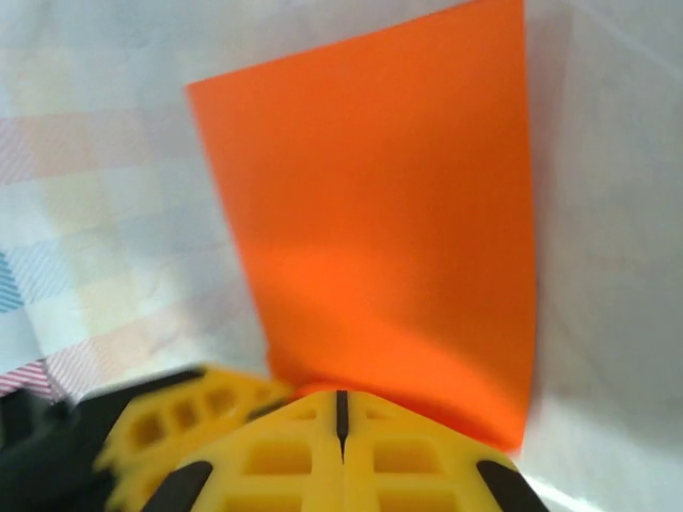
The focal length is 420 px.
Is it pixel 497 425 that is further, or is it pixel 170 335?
pixel 170 335

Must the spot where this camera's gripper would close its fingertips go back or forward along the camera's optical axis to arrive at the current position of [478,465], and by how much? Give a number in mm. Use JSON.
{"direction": "back", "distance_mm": 32}

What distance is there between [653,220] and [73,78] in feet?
0.82

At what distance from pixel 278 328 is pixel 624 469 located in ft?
0.34

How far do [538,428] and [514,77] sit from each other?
0.247 ft

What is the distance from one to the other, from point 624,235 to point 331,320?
81mm

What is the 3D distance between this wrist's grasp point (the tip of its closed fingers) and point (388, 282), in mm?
36

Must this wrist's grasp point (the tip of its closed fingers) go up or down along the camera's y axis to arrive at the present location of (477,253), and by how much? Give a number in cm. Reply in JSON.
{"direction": "up", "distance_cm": 3.6}

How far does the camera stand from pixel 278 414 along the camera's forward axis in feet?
0.26

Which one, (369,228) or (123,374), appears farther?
(123,374)

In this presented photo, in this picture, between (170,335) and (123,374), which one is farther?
(123,374)

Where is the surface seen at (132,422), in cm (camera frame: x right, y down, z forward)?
(-6.2, 5.0, 12.6)

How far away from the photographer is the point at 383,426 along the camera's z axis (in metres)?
0.07

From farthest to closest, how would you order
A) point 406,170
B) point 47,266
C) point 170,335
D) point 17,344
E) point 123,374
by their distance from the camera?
point 17,344
point 47,266
point 123,374
point 170,335
point 406,170

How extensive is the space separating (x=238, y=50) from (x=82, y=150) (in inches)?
6.33

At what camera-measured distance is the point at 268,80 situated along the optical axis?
116mm

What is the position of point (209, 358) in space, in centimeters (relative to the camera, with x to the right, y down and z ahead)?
(-6.2, 5.0, 20.5)

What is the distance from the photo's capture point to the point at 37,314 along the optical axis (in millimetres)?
520

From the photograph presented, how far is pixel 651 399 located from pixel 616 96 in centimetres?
5.5

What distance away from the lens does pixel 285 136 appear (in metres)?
0.12

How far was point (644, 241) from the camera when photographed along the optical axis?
7.0cm

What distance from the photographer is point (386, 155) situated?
0.322ft

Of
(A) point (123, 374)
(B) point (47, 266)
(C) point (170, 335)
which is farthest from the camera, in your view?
(B) point (47, 266)

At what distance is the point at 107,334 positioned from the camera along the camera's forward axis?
1.058 feet

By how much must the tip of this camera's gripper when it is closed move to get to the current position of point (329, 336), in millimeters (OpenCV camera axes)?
(-4, -10, 41)

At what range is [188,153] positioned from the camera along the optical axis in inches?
6.26

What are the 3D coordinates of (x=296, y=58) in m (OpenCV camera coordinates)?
(-0.010, -0.051, 0.108)
